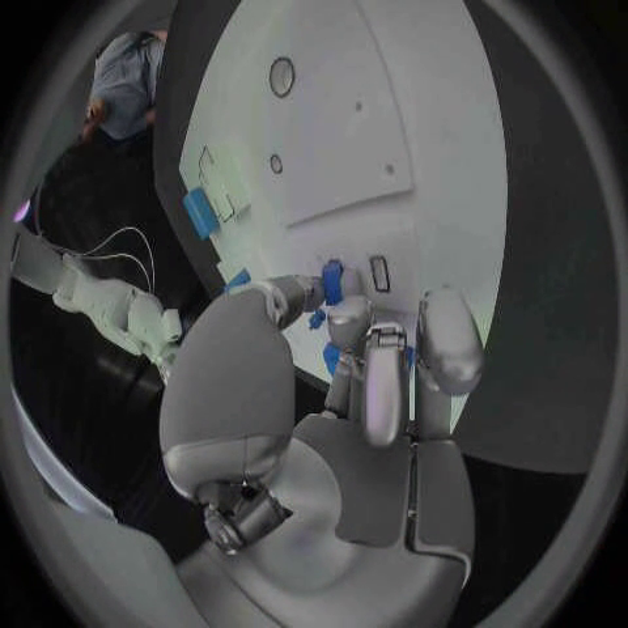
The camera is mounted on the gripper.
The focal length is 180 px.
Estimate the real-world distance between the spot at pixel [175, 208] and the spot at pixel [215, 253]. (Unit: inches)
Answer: Approx. 7.6 inches
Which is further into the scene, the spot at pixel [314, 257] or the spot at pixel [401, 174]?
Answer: The spot at pixel [314, 257]
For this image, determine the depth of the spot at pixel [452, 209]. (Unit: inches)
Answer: Approx. 2.8 inches
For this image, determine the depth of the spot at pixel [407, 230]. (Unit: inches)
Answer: Approx. 3.5 inches
